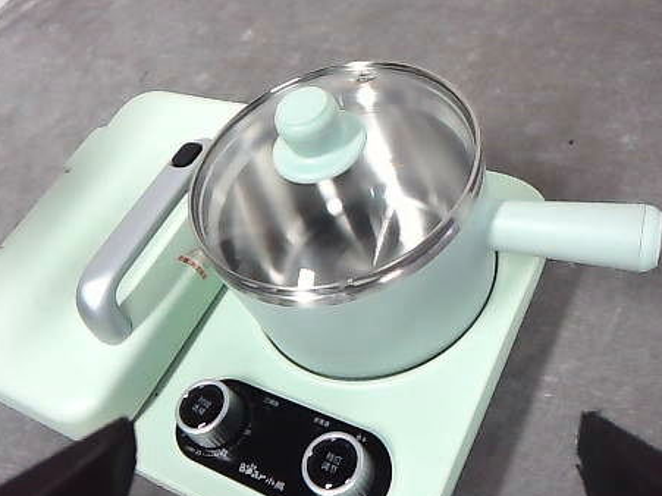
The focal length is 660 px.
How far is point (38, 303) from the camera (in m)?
0.426
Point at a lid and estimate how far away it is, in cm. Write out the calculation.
Position in the image: (339, 181)
Edges: (202, 242), (474, 121)
Apparent size = sqrt((474 - 202)^2 + (242 - 121)^2) = 298 px
Real size ≈ 15.1 cm
Distance from the camera = focal length * real size / apparent size = 660 * 15.1 / 298 = 33.4 cm
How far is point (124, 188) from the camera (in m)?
0.466
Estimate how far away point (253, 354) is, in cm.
39.9
